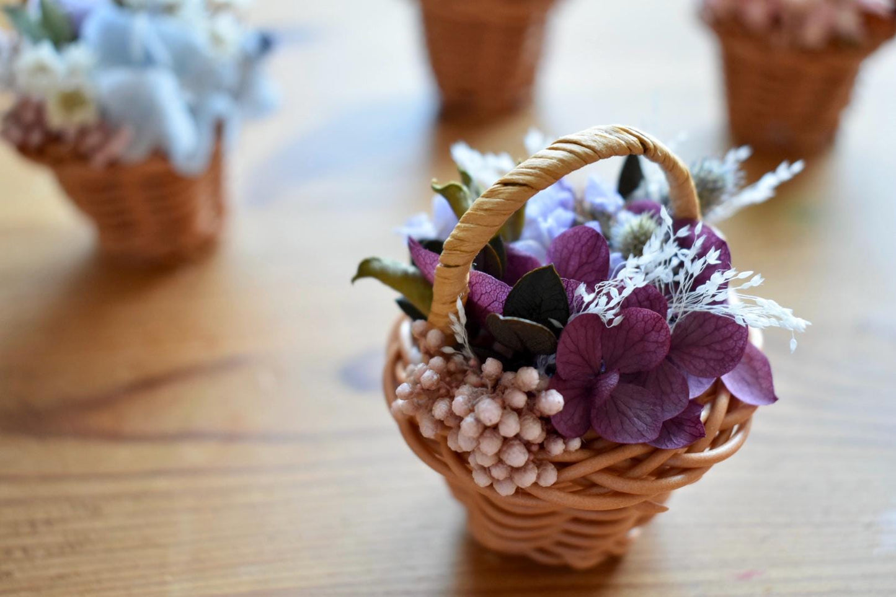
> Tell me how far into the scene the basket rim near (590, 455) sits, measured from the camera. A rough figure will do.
~16 cm
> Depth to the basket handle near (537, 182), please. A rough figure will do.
~15 cm
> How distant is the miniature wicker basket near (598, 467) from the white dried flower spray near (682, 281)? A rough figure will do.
~3 cm
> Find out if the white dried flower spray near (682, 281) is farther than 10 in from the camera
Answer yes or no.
no
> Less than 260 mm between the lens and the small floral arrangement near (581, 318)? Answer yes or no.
yes
